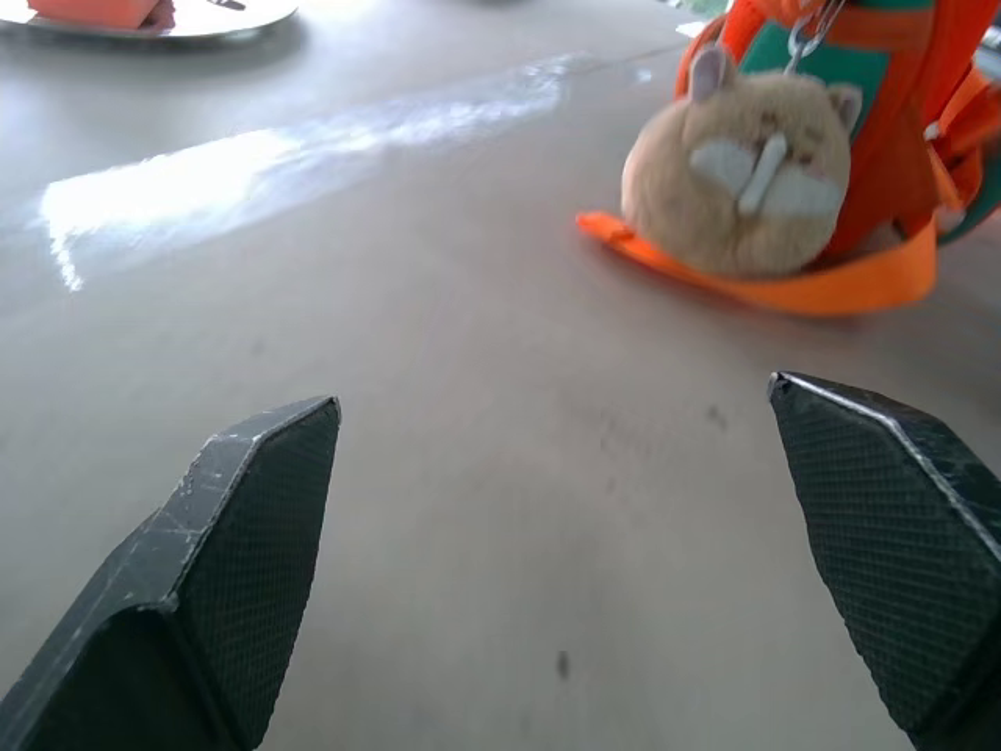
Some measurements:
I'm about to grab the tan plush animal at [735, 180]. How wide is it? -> 7.4 cm
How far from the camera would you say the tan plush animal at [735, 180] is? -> 21.2 cm
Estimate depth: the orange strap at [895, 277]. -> 23.1 cm
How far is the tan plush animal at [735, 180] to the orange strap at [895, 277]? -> 7.7 cm
